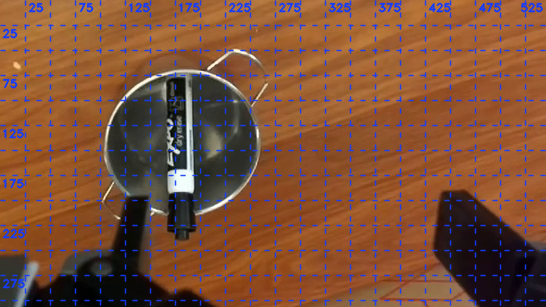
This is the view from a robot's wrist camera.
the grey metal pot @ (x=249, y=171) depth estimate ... 0.335 meters
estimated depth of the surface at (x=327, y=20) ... 0.378 meters
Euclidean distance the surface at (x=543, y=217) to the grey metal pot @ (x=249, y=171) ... 0.275 meters
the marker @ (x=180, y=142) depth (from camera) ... 0.318 meters
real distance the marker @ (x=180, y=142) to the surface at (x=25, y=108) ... 0.130 meters
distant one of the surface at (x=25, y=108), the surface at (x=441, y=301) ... the surface at (x=441, y=301)
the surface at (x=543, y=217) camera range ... 0.470 meters
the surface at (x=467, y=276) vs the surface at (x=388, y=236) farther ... the surface at (x=388, y=236)
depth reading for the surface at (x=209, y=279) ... 0.438 meters
